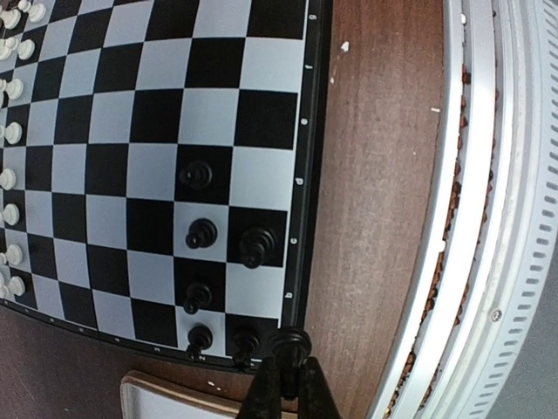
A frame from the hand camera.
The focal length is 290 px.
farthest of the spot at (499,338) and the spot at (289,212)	the spot at (499,338)
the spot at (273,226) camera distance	15.6 cm
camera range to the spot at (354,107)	16.3 cm
